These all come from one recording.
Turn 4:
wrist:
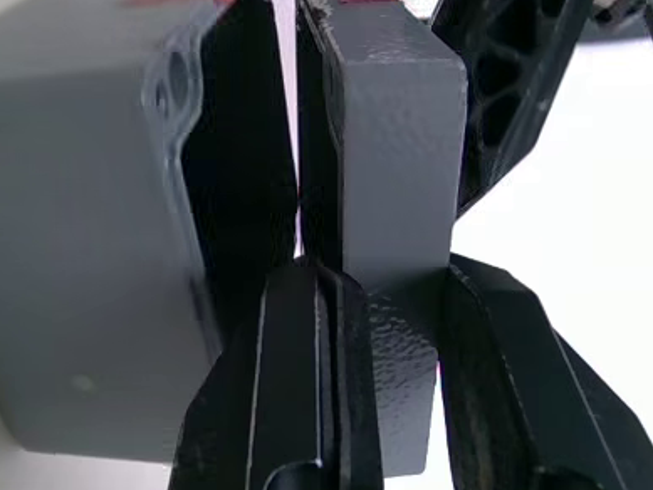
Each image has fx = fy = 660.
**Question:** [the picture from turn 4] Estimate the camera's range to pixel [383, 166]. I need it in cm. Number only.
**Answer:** 8.3

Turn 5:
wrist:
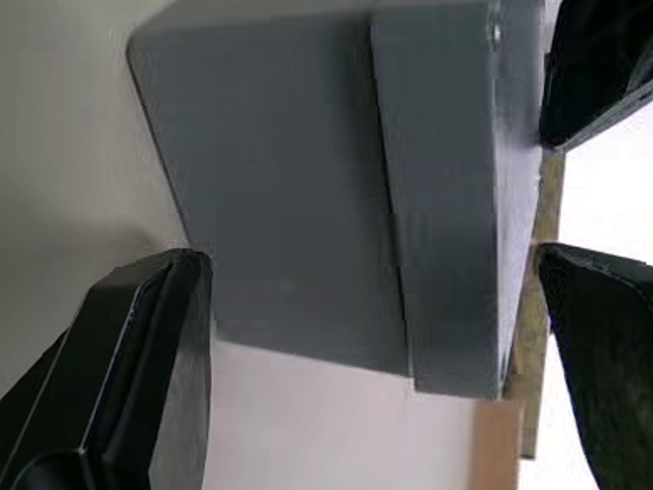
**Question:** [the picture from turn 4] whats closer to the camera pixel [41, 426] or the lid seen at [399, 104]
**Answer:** lid seen at [399, 104]

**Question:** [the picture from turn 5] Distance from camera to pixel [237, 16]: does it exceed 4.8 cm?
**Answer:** Yes.

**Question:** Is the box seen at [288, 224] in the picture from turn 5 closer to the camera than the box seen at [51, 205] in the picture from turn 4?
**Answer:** No.

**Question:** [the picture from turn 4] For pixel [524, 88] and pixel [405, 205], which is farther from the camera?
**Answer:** pixel [524, 88]

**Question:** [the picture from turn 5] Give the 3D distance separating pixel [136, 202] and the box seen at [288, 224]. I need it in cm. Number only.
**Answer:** 2.5

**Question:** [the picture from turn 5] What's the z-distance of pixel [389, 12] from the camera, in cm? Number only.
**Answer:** 8.0

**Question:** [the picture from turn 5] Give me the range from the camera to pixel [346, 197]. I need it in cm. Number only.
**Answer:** 9.8

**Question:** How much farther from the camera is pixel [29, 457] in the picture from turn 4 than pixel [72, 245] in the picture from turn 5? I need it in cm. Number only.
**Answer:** 2.3

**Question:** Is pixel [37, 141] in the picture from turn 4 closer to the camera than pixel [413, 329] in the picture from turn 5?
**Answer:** Yes.

